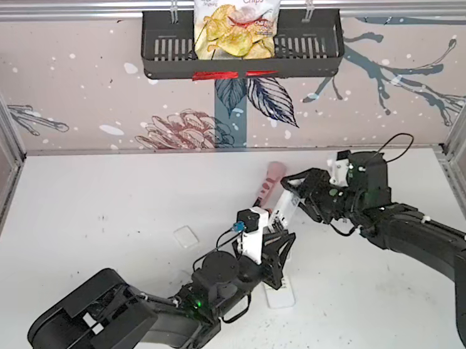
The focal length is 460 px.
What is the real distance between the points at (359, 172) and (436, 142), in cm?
63.9
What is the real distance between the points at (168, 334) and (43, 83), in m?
0.763
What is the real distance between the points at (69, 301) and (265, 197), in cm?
65.8
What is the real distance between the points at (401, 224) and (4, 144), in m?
1.006
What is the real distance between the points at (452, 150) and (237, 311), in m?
0.779
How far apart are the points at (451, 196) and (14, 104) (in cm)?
113.7
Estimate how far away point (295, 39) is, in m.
0.966
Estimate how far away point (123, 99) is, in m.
1.147
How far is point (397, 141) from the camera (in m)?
0.739
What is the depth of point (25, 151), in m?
1.269
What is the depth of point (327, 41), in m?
0.963
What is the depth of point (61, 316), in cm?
52.1
